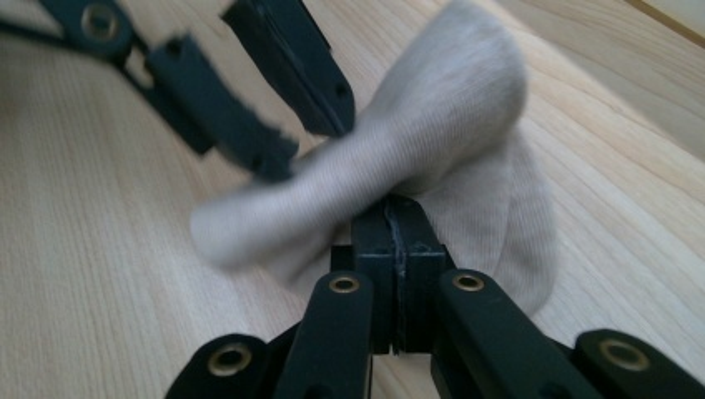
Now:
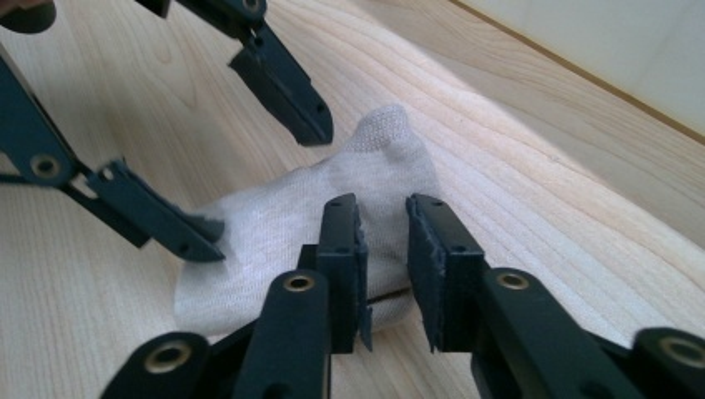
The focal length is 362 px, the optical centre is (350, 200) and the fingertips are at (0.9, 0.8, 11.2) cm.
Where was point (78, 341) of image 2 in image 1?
[112, 267]
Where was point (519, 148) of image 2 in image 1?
[578, 97]
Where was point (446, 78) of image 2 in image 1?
[501, 17]
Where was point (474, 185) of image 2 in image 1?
[526, 133]
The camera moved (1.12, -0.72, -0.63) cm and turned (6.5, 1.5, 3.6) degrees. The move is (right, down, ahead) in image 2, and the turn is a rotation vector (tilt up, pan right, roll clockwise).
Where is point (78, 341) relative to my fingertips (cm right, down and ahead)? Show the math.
Match in image 1: (112, 267)
Lens distortion: small
Without the rotation = (112, 267) rotated by (-6.5, -1.5, -3.6) degrees = (97, 328)
Parallax in x = 97 − 78 = 19 px
Pixels from centre = 97 − 350 = -253 px
Depth = (focal length × move right − pixels from centre × move ahead) / parallax = (362 × 1.12 − (-253) × (-0.63)) / 19 = (405.44 − 159.39) / 19 = 246.05 / 19 = 13.0 cm
Right of the camera = (x − centre x) × depth / focal length = (78 − 350) × 13.0 / 362 = -9.8 cm
Down from the camera = (y − centre y) × depth / focal length = (341 − 200) × 13.0 / 362 = 5.1 cm
Offset = (right, down, depth) − fingertips = (-9.8, 5.1, 13.0) − (0.9, 0.8, 11.2) = (-10.7, 4.3, 1.8) cm
Between the fingers? no
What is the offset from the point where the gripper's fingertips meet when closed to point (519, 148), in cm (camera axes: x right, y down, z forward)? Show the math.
Match in image 1: (578, 97)
Lens distortion: small
Without the rotation = (578, 97) rotated by (-6.5, -1.5, -3.6) degrees = (554, 128)
Parallax in x = 554 − 519 = 35 px
Pixels from centre = 554 − 350 = 204 px
Depth = (focal length × move right − pixels from centre × move ahead) / parallax = (362 × 1.12 − 204 × (-0.63)) / 35 = (405.44 − (-128.52)) / 35 = 533.96 / 35 = 15.3 cm
Right of the camera = (x − centre x) × depth / focal length = (519 − 350) × 15.3 / 362 = 7.1 cm
Down from the camera = (y − centre y) × depth / focal length = (148 − 200) × 15.3 / 362 = -2.2 cm
Offset = (right, down, depth) − fingertips = (7.1, -2.2, 15.3) − (0.9, 0.8, 11.2) = (6.2, -3.0, 4.1) cm
Between the fingers? no
